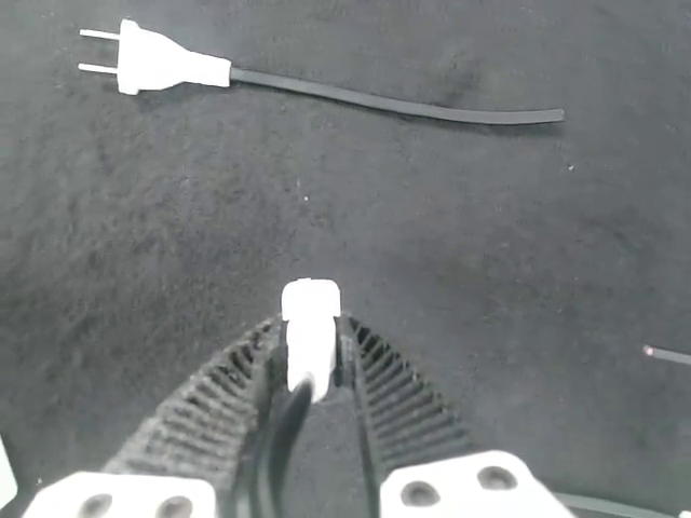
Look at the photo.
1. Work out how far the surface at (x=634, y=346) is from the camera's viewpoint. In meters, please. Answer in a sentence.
In this image, the depth of the surface at (x=634, y=346) is roughly 0.201 m.
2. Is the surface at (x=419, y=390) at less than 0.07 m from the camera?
No
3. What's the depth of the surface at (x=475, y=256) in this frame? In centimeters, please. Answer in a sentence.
The surface at (x=475, y=256) has a depth from the camera of 19.6 cm.
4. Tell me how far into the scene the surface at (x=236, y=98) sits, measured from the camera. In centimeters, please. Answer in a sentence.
The estimated depth of the surface at (x=236, y=98) from the camera is 19.0 cm.
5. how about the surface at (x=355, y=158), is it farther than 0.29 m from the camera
No
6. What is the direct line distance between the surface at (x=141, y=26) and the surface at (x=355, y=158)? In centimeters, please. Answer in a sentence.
A string stretched from the surface at (x=141, y=26) to the surface at (x=355, y=158) would measure 9.5 cm.
